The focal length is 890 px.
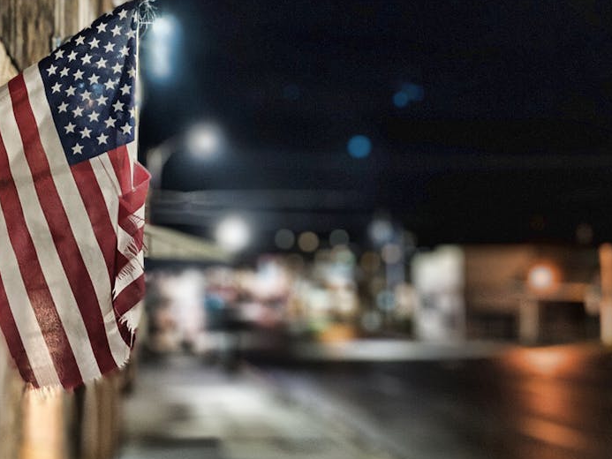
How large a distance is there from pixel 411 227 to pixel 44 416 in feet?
209

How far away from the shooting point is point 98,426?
10.5 meters

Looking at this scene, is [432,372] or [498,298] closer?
[432,372]

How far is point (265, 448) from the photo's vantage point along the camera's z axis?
49.5ft

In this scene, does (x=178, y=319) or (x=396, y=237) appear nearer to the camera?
(x=178, y=319)

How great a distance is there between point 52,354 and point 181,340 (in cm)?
2189

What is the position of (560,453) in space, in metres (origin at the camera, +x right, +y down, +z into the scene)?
(4.42, 3.88, 15.58)

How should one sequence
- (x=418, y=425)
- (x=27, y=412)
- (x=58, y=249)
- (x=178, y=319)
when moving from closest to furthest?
(x=58, y=249)
(x=27, y=412)
(x=418, y=425)
(x=178, y=319)

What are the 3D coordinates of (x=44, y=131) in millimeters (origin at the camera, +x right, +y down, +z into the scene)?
(-873, -329, 2964)

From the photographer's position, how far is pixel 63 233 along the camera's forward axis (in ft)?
9.79

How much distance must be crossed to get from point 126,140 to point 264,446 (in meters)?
13.0

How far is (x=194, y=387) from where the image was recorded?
82.1 feet

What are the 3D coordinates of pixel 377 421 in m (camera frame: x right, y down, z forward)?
(1.59, 4.26, 19.89)

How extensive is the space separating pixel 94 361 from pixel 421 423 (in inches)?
677

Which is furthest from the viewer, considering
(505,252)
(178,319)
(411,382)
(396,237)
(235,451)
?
(396,237)

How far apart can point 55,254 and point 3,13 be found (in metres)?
2.14

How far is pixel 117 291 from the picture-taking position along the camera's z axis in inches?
117

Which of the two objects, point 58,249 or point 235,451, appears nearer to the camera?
point 58,249

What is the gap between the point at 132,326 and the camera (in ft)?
10.00

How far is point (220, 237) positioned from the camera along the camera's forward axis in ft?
96.0

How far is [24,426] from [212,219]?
5495 centimetres

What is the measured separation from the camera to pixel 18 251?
295cm

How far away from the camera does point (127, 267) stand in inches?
119
